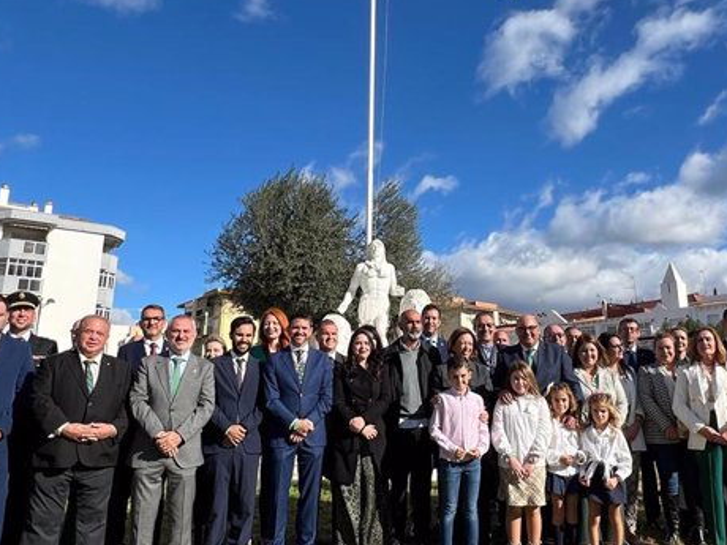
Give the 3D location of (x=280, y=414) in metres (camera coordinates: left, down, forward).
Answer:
(0.66, 1.16, 5.15)

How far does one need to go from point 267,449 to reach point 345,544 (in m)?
1.01

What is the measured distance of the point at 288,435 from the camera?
518cm

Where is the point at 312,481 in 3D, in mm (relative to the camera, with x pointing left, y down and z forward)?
(406, 1710, 5192)

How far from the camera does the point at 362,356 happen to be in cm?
553

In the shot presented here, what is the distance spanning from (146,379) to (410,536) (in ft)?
9.41

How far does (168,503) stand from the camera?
4.91 meters

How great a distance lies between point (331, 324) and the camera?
18.8ft

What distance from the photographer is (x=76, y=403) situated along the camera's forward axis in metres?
4.61

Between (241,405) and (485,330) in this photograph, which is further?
(485,330)

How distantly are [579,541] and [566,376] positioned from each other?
1.44m

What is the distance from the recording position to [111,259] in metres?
48.9

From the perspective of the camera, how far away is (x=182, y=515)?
480cm

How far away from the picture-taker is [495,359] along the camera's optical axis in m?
6.11

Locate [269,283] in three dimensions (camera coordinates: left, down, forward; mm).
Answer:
(3648, 426, 24850)

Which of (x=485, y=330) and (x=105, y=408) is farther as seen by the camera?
(x=485, y=330)

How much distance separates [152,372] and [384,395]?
1895 mm

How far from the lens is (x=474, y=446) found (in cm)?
506

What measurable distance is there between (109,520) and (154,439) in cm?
102

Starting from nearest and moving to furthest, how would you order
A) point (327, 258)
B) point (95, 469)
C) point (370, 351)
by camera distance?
point (95, 469) → point (370, 351) → point (327, 258)

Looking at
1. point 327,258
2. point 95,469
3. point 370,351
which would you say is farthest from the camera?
point 327,258

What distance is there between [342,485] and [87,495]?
187cm
